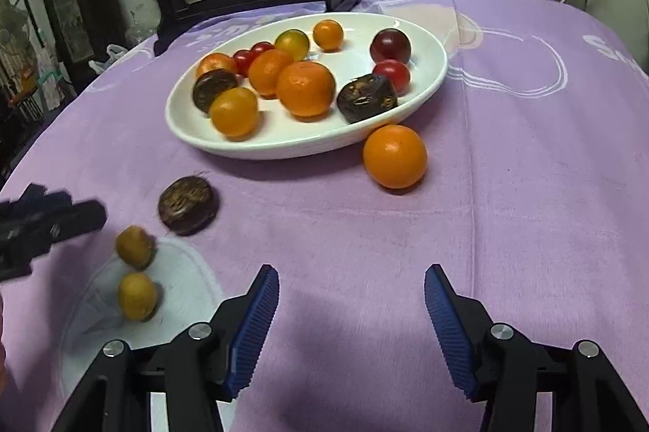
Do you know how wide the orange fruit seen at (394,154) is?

1.5 inches

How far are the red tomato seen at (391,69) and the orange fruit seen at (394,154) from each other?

3.7 inches

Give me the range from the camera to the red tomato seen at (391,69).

9.1 inches

